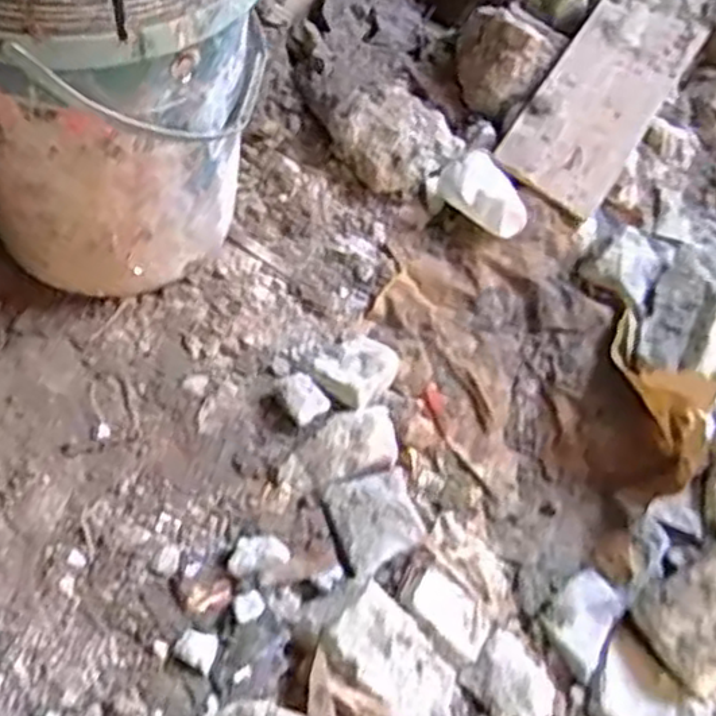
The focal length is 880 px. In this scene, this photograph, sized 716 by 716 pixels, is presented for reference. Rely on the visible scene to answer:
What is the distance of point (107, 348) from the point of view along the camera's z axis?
87.9cm

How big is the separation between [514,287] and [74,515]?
0.50 m

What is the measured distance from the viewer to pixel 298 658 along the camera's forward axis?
74.3cm

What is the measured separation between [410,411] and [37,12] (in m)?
0.49

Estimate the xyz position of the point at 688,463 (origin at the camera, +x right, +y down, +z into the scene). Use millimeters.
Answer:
(303, 95, 829)

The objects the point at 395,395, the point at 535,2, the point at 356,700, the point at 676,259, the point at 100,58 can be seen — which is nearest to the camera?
the point at 100,58

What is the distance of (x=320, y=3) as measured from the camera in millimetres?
1127

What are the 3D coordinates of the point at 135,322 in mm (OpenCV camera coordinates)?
(-230, -36, 895)

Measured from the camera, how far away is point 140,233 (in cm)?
82.2

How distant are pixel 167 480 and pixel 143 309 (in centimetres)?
18.9

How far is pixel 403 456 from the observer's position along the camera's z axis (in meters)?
0.85

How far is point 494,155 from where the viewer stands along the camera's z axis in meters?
0.97

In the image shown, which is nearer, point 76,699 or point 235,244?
point 76,699

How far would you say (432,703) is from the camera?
74.8 cm

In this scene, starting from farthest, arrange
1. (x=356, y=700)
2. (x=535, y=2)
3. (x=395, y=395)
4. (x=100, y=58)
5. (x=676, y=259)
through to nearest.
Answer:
1. (x=535, y=2)
2. (x=676, y=259)
3. (x=395, y=395)
4. (x=356, y=700)
5. (x=100, y=58)

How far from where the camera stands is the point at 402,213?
1.01m

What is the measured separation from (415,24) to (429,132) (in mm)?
243

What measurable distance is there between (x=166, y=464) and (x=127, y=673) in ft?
0.60

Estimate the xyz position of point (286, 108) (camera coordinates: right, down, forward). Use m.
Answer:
(-0.089, -0.312, 1.073)

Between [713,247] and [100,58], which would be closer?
[100,58]

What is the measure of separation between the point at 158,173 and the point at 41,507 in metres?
0.32

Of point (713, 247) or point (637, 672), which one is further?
point (713, 247)

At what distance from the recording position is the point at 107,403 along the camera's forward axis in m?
0.86
